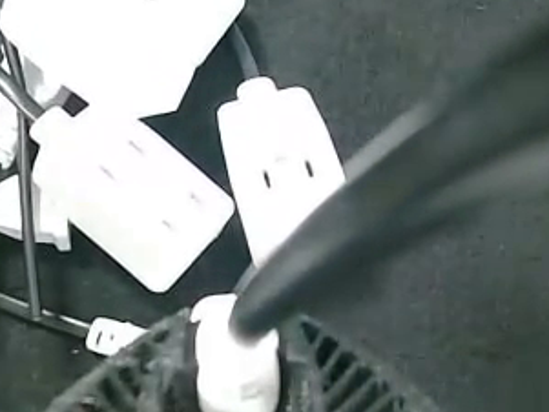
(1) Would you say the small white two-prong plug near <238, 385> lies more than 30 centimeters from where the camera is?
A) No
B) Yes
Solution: A
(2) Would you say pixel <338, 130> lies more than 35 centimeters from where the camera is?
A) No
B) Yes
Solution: A
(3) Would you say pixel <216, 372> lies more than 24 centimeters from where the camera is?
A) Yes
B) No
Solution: B
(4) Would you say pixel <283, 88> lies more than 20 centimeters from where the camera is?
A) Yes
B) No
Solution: A
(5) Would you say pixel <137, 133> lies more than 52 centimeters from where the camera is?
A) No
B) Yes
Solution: A
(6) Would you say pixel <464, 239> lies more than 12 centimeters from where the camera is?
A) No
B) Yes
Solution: B
